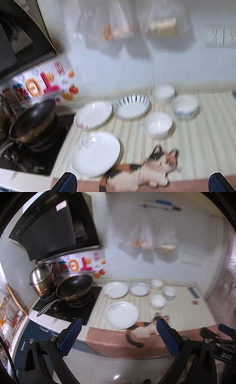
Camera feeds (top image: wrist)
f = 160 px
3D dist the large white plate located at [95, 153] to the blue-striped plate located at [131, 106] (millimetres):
305
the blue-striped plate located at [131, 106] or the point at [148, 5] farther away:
blue-striped plate located at [131, 106]
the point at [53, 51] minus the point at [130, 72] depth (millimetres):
-107
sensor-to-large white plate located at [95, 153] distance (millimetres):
609
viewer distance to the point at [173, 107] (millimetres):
632
